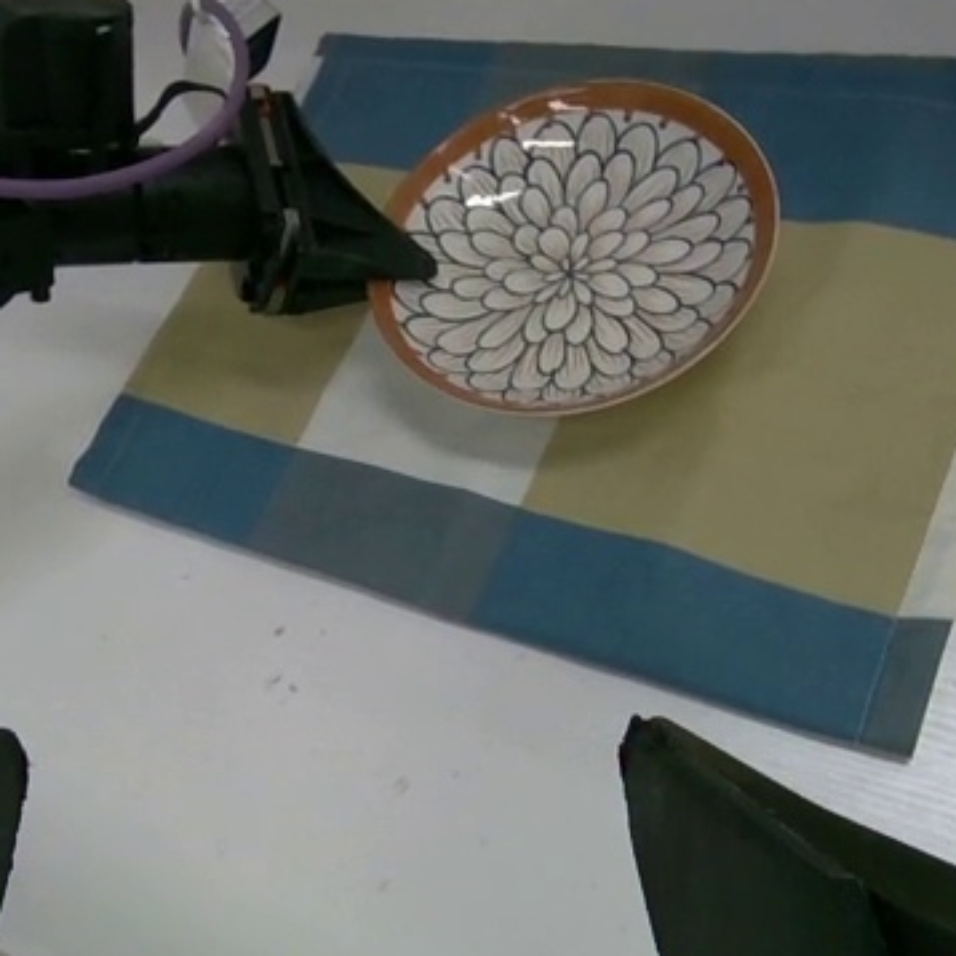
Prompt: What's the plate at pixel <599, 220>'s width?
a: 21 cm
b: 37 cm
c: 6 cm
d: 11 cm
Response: a

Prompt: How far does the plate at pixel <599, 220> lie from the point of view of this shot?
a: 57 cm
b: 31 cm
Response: a

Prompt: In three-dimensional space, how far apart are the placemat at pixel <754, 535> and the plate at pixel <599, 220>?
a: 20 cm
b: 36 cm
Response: a

